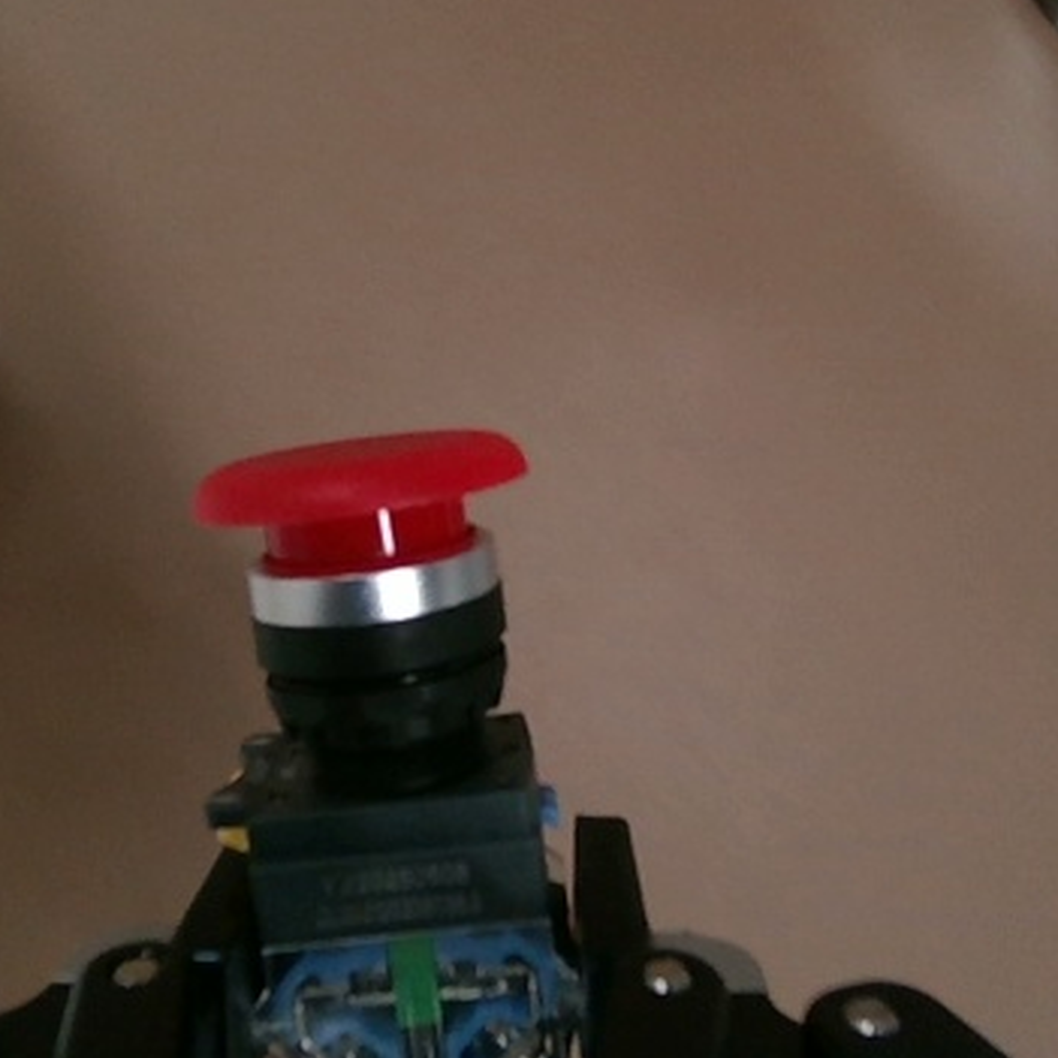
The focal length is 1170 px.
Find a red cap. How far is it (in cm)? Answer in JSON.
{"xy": [345, 507], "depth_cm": 13.4}
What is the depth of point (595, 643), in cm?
44.2
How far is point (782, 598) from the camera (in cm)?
45.1
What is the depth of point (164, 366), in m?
0.429
